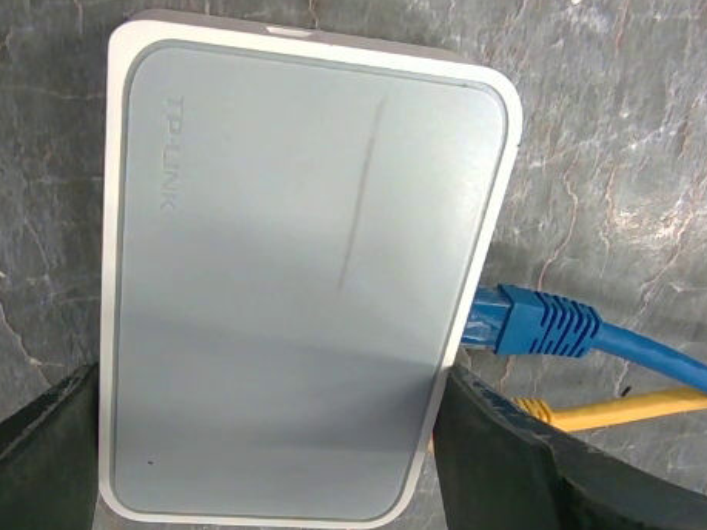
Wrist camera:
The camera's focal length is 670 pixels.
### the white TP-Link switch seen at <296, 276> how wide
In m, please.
about 0.069 metres

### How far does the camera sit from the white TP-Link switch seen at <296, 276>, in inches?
about 4.8 inches

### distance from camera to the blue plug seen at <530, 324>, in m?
about 0.140 metres

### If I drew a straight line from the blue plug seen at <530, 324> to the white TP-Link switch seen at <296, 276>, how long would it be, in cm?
about 5.4 centimetres

